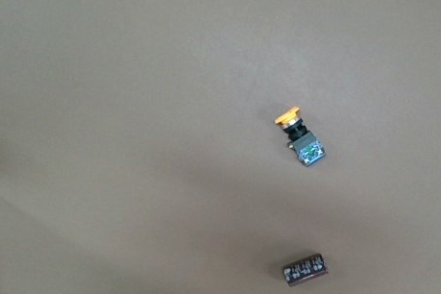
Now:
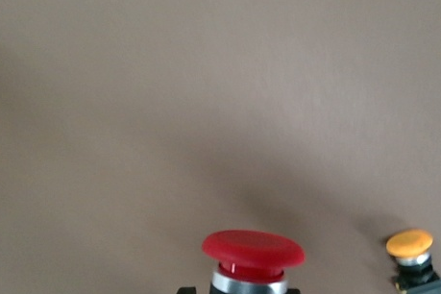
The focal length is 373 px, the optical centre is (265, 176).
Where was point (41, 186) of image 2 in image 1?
[54, 143]
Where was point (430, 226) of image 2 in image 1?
[301, 104]
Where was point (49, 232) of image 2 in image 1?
[66, 172]
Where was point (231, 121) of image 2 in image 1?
[162, 70]
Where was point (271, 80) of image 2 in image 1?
[180, 38]
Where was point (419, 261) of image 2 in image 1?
[293, 122]
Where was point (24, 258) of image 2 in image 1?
[54, 195]
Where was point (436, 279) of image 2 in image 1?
[308, 131]
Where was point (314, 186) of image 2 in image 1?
[224, 97]
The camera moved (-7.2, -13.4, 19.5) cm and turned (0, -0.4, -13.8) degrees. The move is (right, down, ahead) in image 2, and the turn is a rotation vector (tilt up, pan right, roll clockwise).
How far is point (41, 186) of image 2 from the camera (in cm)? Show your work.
In image 1: (54, 143)
Lens distortion: small
Without the rotation = (54, 143) rotated by (0, 0.4, 13.8) degrees = (71, 94)
Parallax in y = 94 - 186 = -92 px
Pixels from centre = 94 - 176 = -82 px
Depth = (focal length * move down - pixels from centre * move ahead) / parallax = (373 * (-13.4) - (-82) * 19.5) / (-92) = (-4998.2 - (-1599)) / (-92) = -3399.2 / (-92) = 36.9 cm
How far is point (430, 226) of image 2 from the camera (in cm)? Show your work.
In image 1: (301, 104)
Lens distortion: small
Without the rotation = (301, 104) rotated by (0, 0.4, 13.8) degrees = (320, 115)
Parallax in y = 115 - 226 = -111 px
Pixels from centre = 115 - 176 = -61 px
Depth = (focal length * move down - pixels from centre * move ahead) / parallax = (373 * (-13.4) - (-61) * 19.5) / (-111) = (-4998.2 - (-1189.5)) / (-111) = -3808.7 / (-111) = 34.3 cm
